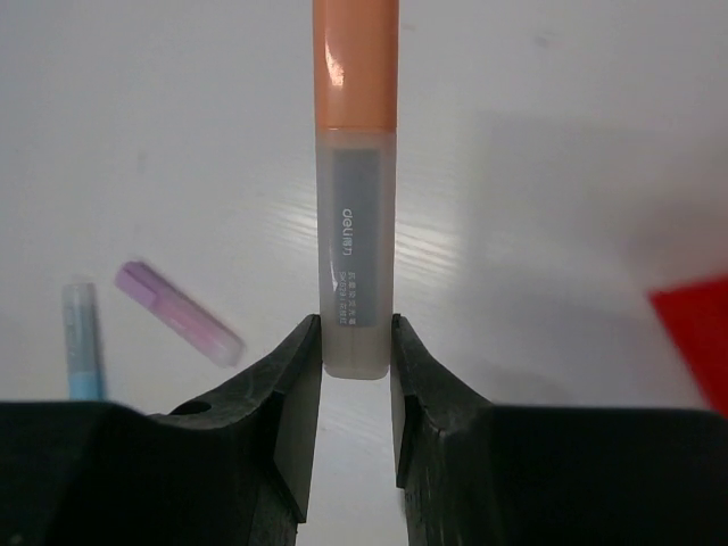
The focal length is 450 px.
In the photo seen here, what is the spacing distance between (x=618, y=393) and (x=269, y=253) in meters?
0.23

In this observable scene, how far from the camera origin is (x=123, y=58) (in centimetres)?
35.0

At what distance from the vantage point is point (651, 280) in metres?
0.24

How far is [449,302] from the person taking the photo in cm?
27.4

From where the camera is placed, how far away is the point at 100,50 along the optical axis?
0.36 metres

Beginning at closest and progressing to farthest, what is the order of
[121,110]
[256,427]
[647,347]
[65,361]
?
[256,427]
[647,347]
[121,110]
[65,361]

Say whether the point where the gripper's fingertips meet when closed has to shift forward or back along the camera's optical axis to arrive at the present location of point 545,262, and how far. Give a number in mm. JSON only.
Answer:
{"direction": "forward", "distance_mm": 106}

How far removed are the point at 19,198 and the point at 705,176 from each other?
51.3cm

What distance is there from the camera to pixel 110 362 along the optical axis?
0.36 m

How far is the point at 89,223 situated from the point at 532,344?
35.4 cm

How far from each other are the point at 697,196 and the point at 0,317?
0.55 meters

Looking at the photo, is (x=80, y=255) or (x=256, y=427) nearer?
(x=256, y=427)

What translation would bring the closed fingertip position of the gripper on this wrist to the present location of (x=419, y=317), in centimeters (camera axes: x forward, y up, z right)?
(13.1, -1.1, 3.4)

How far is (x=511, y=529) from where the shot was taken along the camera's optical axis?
29mm

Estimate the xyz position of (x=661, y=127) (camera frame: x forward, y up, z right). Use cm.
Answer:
(23.5, 7.5, 15.3)

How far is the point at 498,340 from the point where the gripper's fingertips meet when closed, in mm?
142

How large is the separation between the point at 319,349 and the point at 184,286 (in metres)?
0.24

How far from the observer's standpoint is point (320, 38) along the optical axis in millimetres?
120

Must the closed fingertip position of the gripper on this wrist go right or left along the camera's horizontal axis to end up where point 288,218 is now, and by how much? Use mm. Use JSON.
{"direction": "left", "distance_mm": 53}

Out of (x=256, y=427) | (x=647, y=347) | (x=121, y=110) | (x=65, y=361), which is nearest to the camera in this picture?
(x=256, y=427)

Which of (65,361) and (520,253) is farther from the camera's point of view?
(65,361)

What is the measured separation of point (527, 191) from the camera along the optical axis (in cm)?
25.7

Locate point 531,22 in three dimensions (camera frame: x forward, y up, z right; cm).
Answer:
(25.4, 14.2, 9.0)

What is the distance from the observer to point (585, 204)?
248 millimetres

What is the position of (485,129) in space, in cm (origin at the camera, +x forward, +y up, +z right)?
(26.4, 8.3, 6.6)

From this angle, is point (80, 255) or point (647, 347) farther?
point (80, 255)

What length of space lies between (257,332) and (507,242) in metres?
0.18
